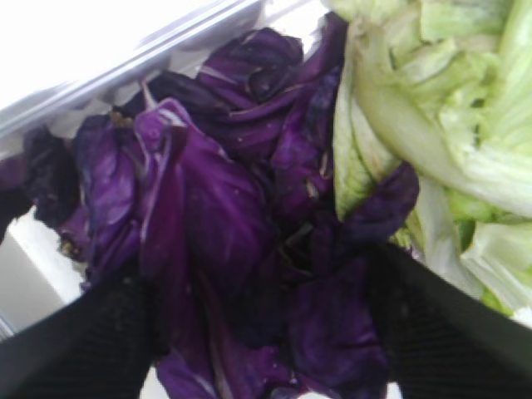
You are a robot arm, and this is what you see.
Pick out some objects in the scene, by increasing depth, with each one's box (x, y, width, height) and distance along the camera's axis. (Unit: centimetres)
- green lettuce: [328, 0, 204, 314], 10.1 cm
- clear plastic container: [0, 0, 327, 332], 13.0 cm

